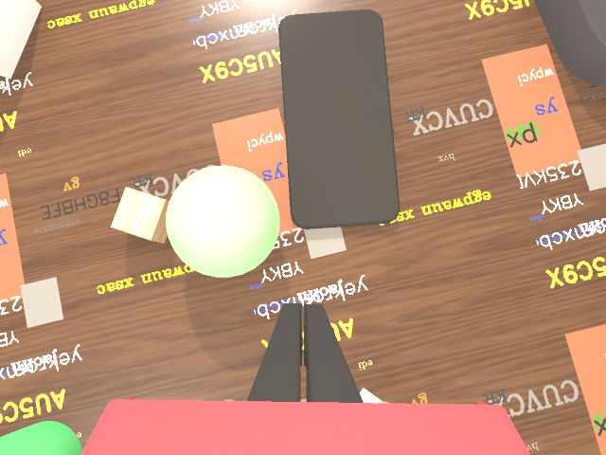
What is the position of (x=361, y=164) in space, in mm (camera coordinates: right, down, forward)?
(39, -42, 292)

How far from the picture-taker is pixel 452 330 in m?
0.287

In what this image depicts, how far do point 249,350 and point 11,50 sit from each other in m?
0.261

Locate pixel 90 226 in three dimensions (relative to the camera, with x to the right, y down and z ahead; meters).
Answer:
(-0.144, -0.001, 0.298)

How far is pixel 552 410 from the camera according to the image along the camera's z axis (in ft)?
0.920

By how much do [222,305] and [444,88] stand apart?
8.38 inches

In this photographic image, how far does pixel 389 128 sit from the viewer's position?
0.294 metres

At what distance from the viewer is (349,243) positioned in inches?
11.58

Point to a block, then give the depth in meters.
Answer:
[142,215], 0.271 meters

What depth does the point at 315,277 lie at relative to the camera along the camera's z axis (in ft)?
0.958

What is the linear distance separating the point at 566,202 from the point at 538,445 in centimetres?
15.8

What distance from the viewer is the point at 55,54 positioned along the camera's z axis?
0.312 m

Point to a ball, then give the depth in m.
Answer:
[222, 221], 0.230 m

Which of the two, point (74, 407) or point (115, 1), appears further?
point (115, 1)

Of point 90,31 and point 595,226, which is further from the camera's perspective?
point 90,31

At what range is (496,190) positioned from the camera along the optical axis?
0.974ft

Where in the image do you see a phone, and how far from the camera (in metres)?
[338, 119], 0.295 metres

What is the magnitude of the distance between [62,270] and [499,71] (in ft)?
1.080

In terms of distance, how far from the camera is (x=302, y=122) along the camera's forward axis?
29.5 cm
